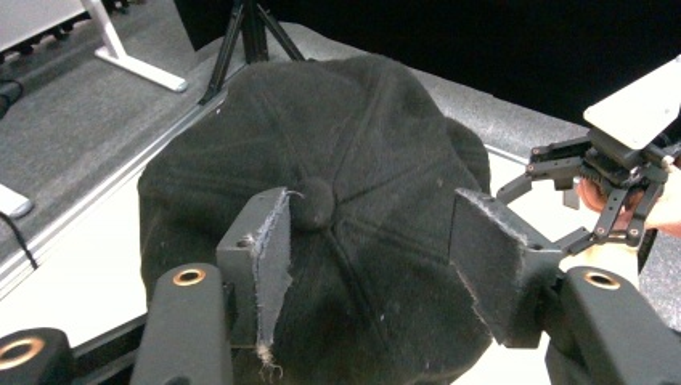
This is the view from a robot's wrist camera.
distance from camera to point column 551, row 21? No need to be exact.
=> 1.1 m.
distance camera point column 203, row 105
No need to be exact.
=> 1.5 m.
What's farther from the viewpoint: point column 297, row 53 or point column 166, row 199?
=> Point column 297, row 53.
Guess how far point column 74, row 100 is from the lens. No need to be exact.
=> 1.5 m.
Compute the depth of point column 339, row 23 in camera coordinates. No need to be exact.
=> 1.6 m.
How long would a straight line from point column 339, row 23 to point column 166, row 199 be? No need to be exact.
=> 1.6 m.
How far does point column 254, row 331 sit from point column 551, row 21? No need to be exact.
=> 1.4 m.
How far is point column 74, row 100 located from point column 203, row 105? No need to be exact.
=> 0.5 m.
